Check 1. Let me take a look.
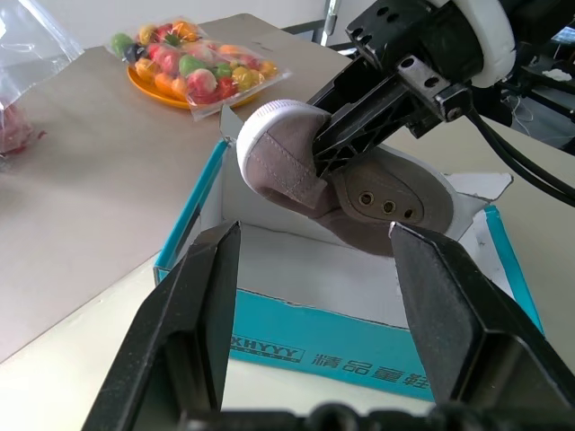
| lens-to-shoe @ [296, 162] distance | 172 mm. |
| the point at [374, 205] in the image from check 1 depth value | 188 mm. |
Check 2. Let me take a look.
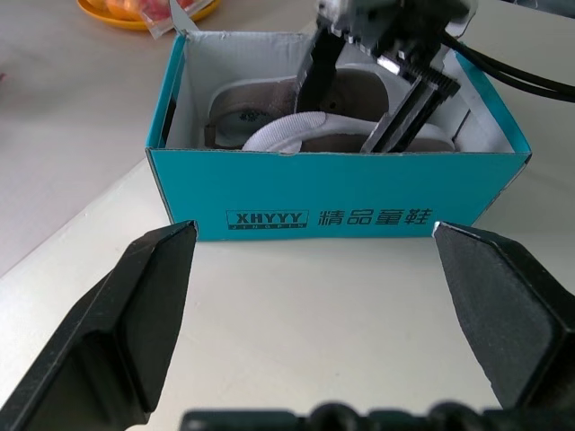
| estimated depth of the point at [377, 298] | 225 mm. |
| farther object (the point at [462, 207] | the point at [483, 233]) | The point at [462, 207]. |
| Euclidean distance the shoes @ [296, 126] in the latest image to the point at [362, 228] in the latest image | 80 mm. |
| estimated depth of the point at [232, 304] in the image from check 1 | 83 mm. |
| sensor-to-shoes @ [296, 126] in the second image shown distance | 224 mm. |
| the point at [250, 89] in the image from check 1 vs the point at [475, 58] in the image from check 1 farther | The point at [250, 89] in the image from check 1. |
